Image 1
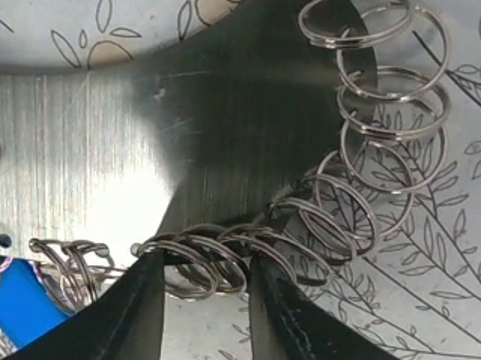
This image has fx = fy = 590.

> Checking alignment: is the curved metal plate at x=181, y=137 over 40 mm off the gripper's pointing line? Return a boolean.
False
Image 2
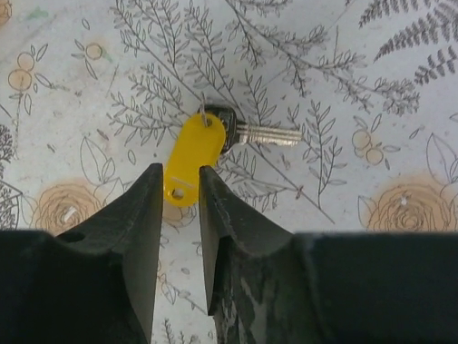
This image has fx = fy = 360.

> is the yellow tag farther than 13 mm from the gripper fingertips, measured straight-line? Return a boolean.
True
